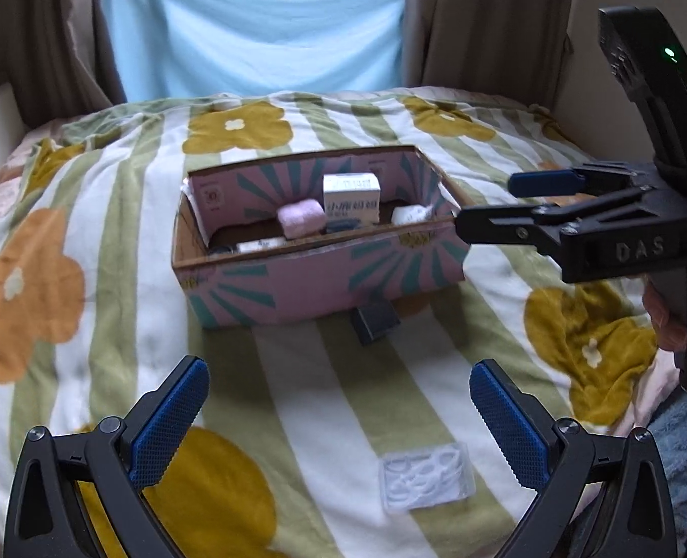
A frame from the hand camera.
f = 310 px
If I'm looking through this camera, how far away is the spot at pixel (113, 239)? (in meters) Round it. Tell me briefly.
0.35m, roughly.

Relative to the camera, is the spot at pixel (213, 507) farther off than the spot at pixel (73, 257)? Write 1 for yes and 0 for no.
0

The spot at pixel (391, 85) vs the spot at pixel (165, 453), which is nearer the lens? Answer in a sentence.
The spot at pixel (165, 453) is closer to the camera.

